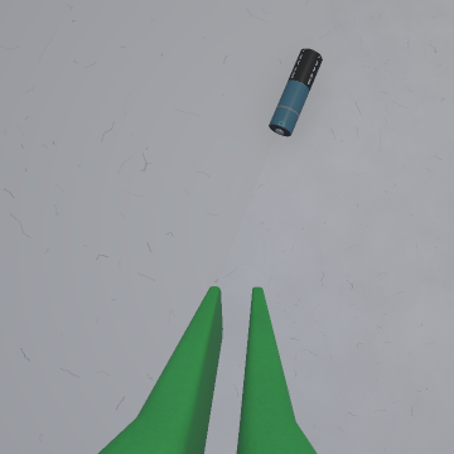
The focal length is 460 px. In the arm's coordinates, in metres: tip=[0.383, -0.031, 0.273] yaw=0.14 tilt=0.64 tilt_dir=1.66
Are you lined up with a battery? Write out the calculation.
Battery: pixel (295, 92)
Spot straight below the gripper: (250, 299)
Offset right in the picture ~ 0.029 m
Offset up in the picture ~ 0.150 m
Picture right, in the arm's axes = (cos(yaw), sin(yaw)) = (cos(0.14), sin(0.14)) = (0.990, 0.140)
Picture up, in the arm's axes = (-sin(yaw), cos(yaw)) = (-0.140, 0.990)
Move = offset right * picture right + offset up * picture up = 0.029 * (0.990, 0.140) + 0.150 * (-0.140, 0.990) = (0.008, 0.153) m
New position = tip + move = (0.383, -0.031) + (0.008, 0.153) = (0.391, 0.122) m
Length of the move = sqrt(0.008**2 + 0.153**2) = 0.153 m
Lined up (within 0.02 m)? 0.153 >= 0.02, so no
